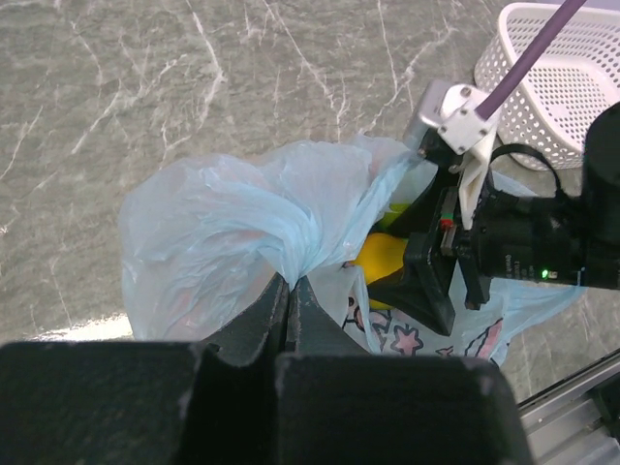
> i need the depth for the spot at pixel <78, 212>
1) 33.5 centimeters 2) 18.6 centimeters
1
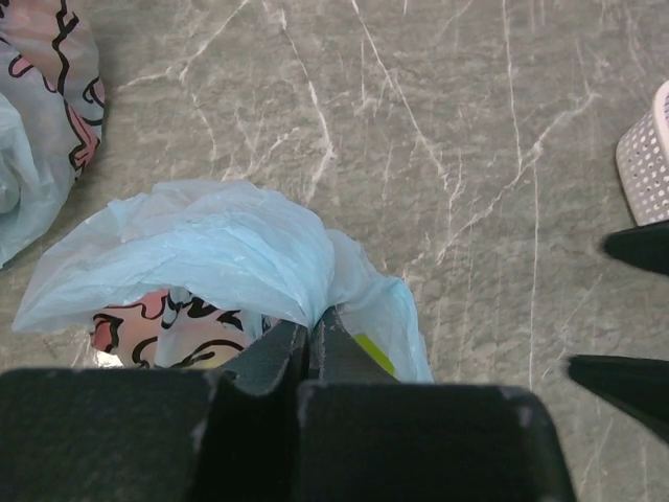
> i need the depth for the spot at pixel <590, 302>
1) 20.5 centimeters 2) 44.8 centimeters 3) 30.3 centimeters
2
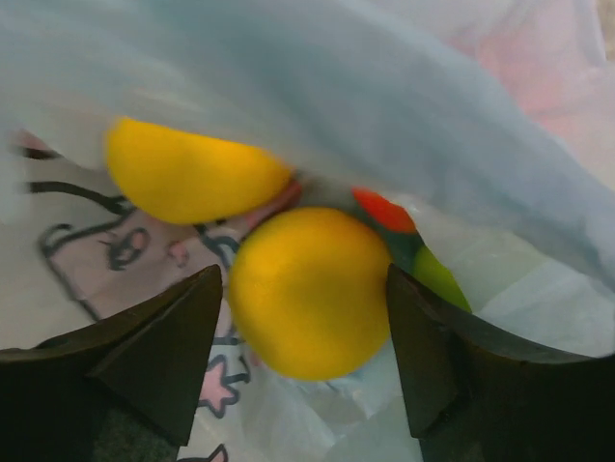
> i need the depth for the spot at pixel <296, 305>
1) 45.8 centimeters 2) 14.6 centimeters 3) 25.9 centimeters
2
